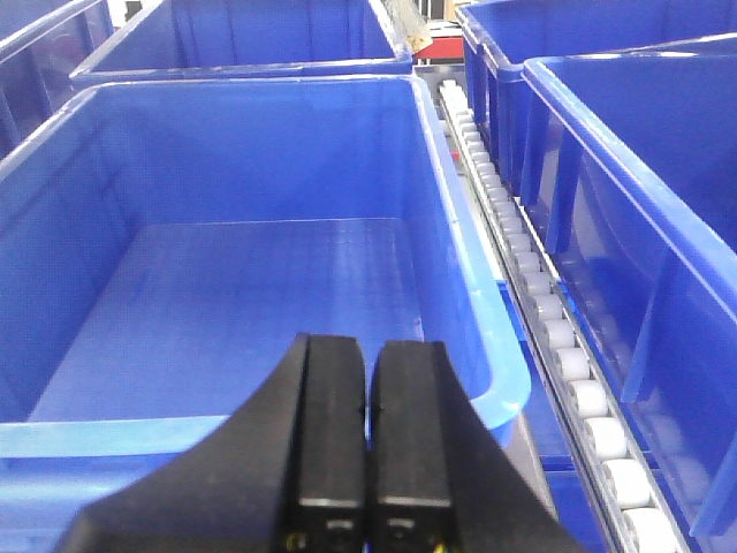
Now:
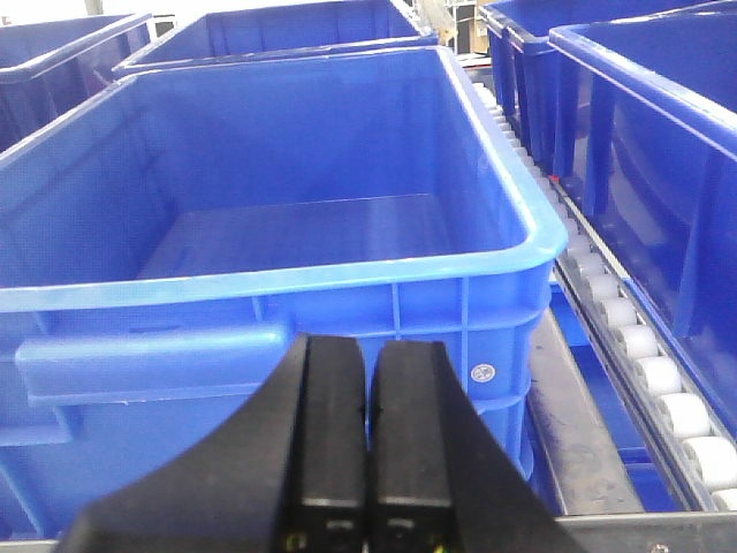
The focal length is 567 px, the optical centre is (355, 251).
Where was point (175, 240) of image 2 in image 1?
[136, 259]
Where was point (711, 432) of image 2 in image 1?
[650, 503]
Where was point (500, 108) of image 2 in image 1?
[471, 113]
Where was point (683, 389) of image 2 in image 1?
[628, 455]
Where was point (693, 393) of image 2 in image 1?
[638, 460]
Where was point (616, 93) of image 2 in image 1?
[585, 153]
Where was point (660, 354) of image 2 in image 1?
[609, 413]
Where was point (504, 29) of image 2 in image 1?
[480, 45]
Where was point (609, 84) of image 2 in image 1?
[579, 144]
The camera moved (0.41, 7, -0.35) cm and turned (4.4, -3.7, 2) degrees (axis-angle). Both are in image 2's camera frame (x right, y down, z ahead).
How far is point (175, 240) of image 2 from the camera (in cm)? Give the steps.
In image 1: (136, 259)
Lens distortion: small
Without the rotation = (136, 259) rotated by (-4.4, 3.7, -2) degrees = (177, 309)
Shift in y = 309 - 240 = 69 px
Pixels from centre = 309 - 251 = 58 px
Depth = (focal length × move down - pixels from centre × move ahead) / shift = (567 × 7 - 58 × (-0.35)) / 69 = (3969 - (-20.3)) / 69 = 3989.3 / 69 = 57.8 cm
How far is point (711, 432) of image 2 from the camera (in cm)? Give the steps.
In image 1: (650, 503)
Lens distortion: small
Without the rotation = (650, 503) rotated by (-4.4, 3.7, -2) degrees = (721, 556)
Shift in y = 556 - 432 = 124 px
Pixels from centre = 556 - 251 = 305 px
Depth = (focal length × move down - pixels from centre × move ahead) / shift = (567 × 7 - 305 × (-0.35)) / 124 = (3969 - (-106.75)) / 124 = 4075.75 / 124 = 32.9 cm
